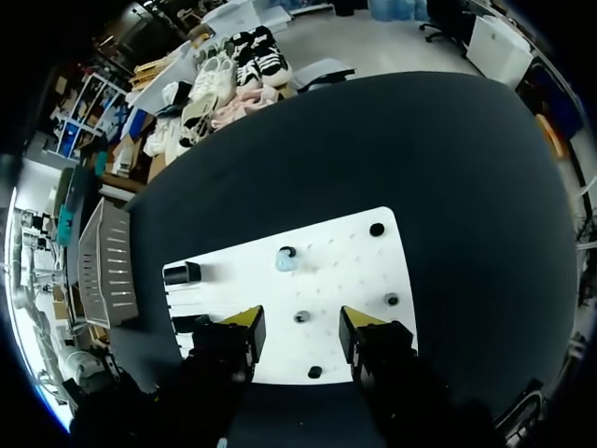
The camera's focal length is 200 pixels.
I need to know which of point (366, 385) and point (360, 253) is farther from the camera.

point (360, 253)

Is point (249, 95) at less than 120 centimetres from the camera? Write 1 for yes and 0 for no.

1

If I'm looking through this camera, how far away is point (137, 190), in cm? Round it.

105

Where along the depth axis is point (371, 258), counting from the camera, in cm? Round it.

16

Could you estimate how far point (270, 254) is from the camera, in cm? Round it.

19

